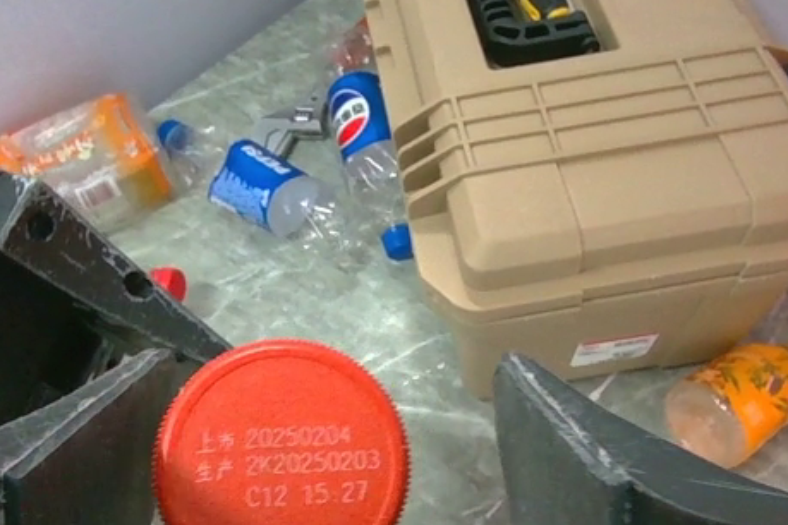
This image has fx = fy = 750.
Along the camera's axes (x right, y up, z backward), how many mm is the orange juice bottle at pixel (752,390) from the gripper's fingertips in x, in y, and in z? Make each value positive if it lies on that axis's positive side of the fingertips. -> (253, -55, -321)
